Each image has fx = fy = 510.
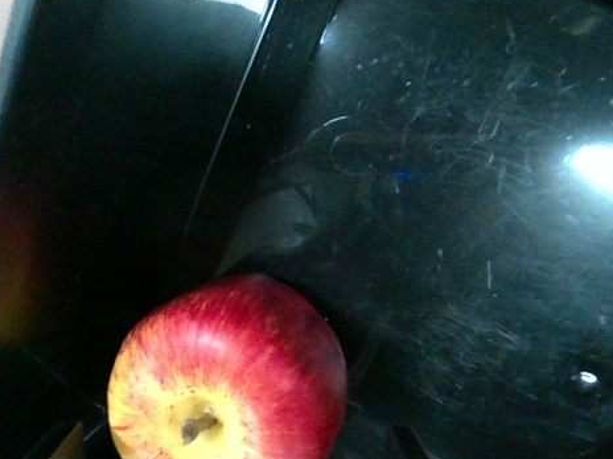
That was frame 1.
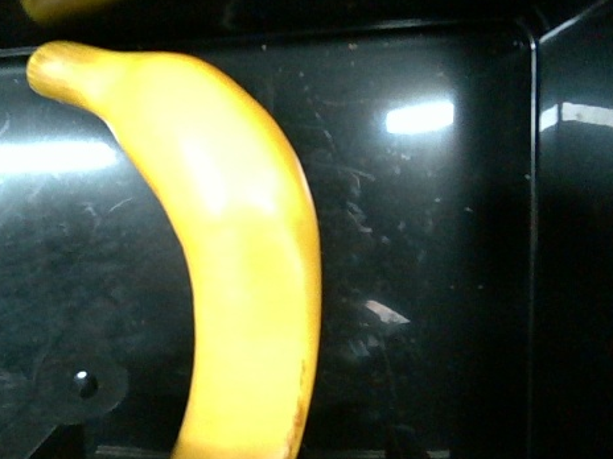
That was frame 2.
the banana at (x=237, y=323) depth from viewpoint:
12.3 cm.
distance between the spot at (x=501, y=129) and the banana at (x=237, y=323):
10.0 cm.
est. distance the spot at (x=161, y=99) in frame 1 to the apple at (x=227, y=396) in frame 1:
8.2 cm.
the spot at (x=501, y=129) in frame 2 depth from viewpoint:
16.2 cm.
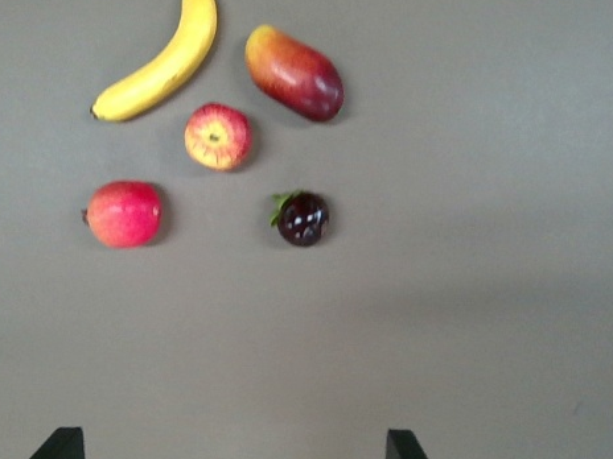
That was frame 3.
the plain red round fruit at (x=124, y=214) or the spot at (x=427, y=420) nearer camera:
The plain red round fruit at (x=124, y=214).
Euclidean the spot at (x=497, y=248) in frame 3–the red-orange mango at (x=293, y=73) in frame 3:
30.4 cm.
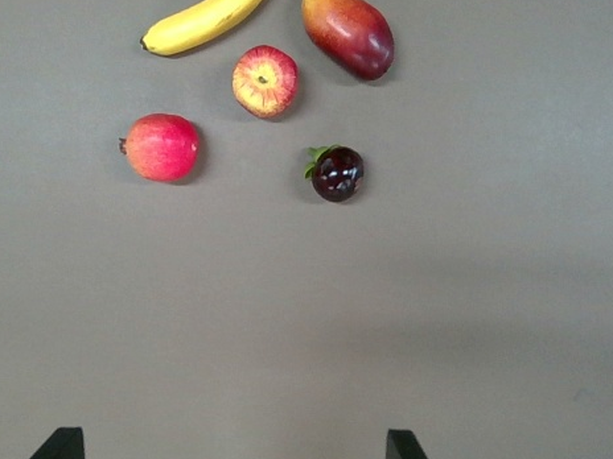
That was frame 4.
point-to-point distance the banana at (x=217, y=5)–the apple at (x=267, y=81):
10.5 cm.
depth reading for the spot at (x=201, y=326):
62.9 cm.
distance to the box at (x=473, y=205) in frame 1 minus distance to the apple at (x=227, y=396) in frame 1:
4.5 cm.
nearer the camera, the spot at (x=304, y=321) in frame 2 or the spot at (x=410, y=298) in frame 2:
The spot at (x=304, y=321) in frame 2.
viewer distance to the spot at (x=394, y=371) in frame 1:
18.6 cm.
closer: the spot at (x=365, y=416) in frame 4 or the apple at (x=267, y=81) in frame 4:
The apple at (x=267, y=81) in frame 4.
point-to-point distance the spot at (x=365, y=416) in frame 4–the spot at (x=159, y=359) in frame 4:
27.2 cm.
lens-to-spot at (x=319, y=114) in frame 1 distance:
18.0 cm.
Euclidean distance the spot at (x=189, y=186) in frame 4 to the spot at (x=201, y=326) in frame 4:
17.4 cm.
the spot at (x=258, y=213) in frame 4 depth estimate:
61.5 cm.
